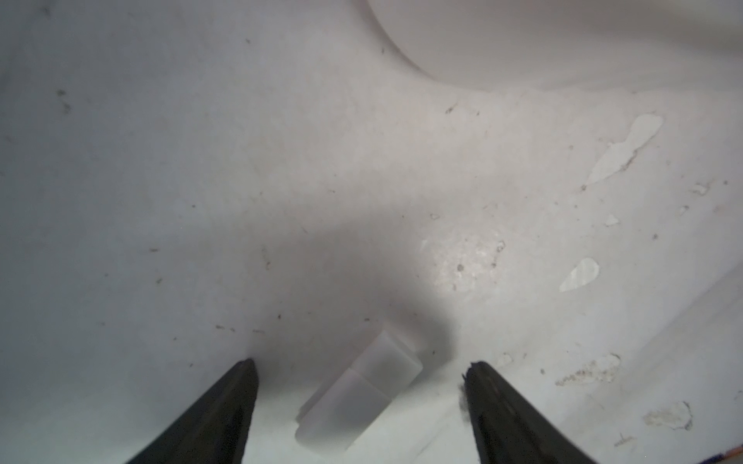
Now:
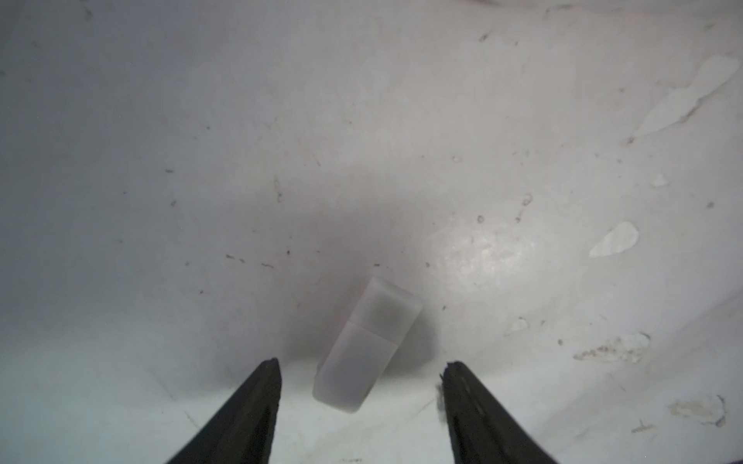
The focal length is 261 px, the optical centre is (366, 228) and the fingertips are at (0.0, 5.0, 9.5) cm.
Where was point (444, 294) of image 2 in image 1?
[432, 340]
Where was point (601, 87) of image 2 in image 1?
[554, 145]
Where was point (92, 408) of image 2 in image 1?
out of view
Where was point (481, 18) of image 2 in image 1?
[446, 94]
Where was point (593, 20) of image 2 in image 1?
[541, 92]
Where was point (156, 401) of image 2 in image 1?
out of view
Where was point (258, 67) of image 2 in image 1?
[241, 146]
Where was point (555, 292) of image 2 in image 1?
[533, 326]
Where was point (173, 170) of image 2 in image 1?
[157, 248]
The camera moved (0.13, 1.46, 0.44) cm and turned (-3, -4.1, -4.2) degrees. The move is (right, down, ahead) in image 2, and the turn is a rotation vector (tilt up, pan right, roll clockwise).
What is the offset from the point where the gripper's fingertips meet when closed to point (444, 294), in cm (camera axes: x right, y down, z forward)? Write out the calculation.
Same point in image 1: (432, 340)
Lens distortion: small
Corrected for the turn = (432, 340) rotated by (3, 4.1, 4.2) degrees = (443, 331)
Shift in y = 331 − 294 = 37 px
Pixels from centre = 331 − 228 = 103 px
Depth = (focal length × move down − pixels from centre × move ahead) / shift = (261 × 1.46 − 103 × 0.44) / 37 = (381.06 − 45.32) / 37 = 335.74 / 37 = 9.1 cm
Right of the camera = (x − centre x) × depth / focal length = (444 − 366) × 9.1 / 261 = 2.7 cm
Down from the camera = (y − centre y) × depth / focal length = (294 − 228) × 9.1 / 261 = 2.3 cm
From the fingertips = (right, down, depth) − fingertips = (2.7, 2.3, 9.1) − (0.0, 5.0, 9.5) = (2.7, -2.7, -0.4) cm
Between the fingers? no
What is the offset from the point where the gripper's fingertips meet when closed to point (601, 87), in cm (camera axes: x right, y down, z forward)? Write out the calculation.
Same point in image 1: (554, 145)
Lens distortion: small
Corrected for the turn = (554, 145) rotated by (3, 4.1, 4.2) degrees = (594, 140)
Shift in y = 140 − 87 = 53 px
Pixels from centre = 140 − 228 = -88 px
Depth = (focal length × move down − pixels from centre × move ahead) / shift = (261 × 1.46 − (-88) × 0.44) / 53 = (381.06 − (-38.72)) / 53 = 419.78 / 53 = 7.9 cm
Right of the camera ≈ 7.2 cm
Down from the camera ≈ -4.0 cm
From the fingertips = (right, down, depth) − fingertips = (7.2, -4.0, 7.9) − (0.0, 5.0, 9.5) = (7.2, -9.0, -1.6) cm
Between the fingers? no
